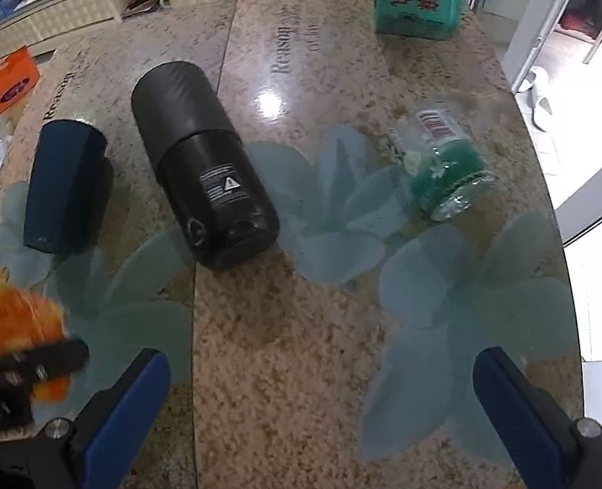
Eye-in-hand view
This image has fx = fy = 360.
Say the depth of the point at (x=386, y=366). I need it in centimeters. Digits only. 25.2
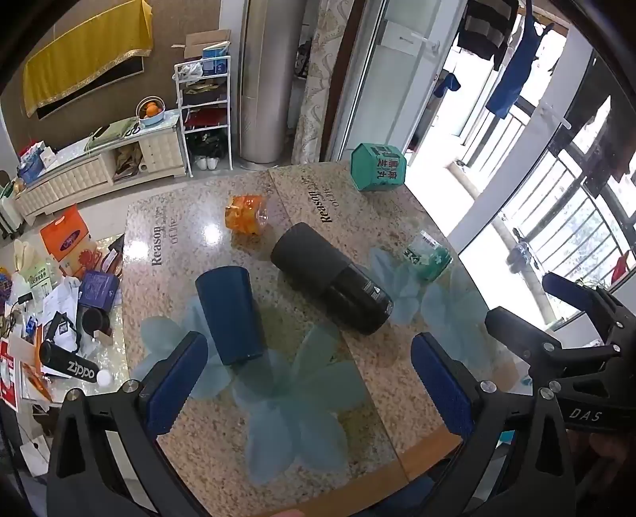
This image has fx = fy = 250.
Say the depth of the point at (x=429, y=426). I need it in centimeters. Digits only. 28.0
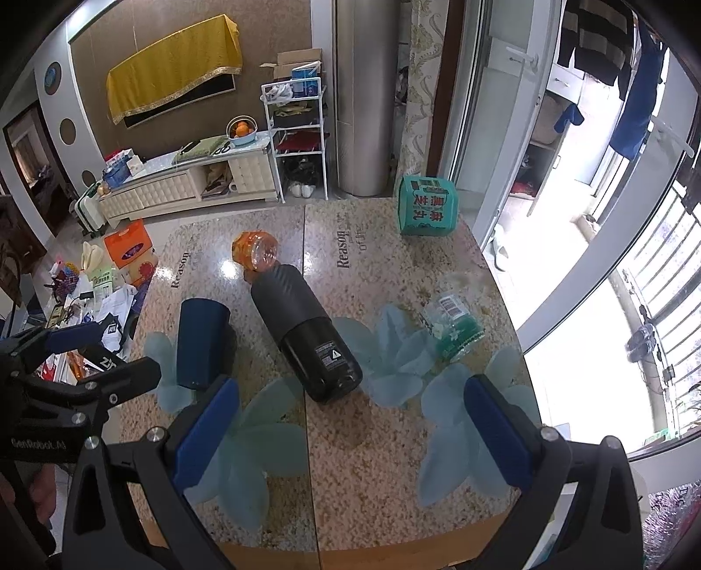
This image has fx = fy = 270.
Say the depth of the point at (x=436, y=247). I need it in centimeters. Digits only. 46.4
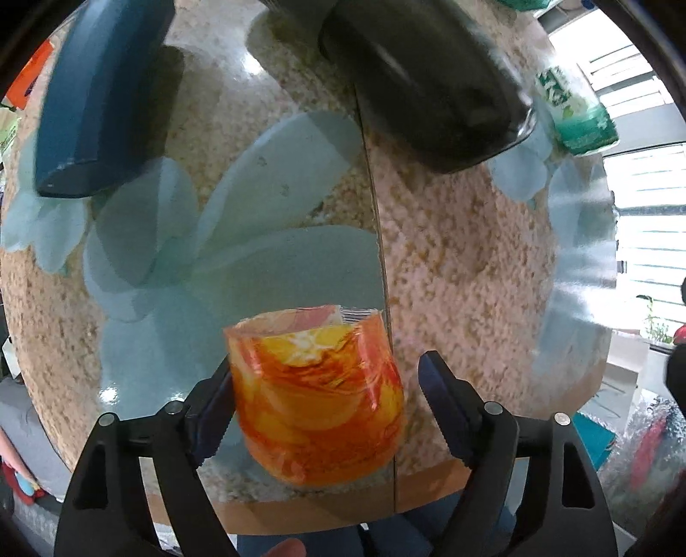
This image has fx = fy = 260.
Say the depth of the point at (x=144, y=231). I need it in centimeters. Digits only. 10.7
